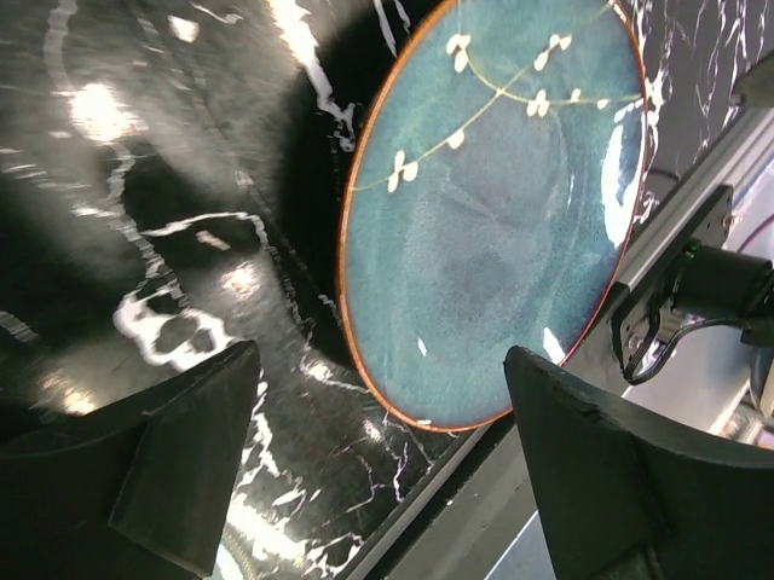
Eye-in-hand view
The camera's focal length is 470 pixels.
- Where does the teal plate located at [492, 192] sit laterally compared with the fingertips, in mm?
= 53 to the right
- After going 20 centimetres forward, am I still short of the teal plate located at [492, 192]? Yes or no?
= No.
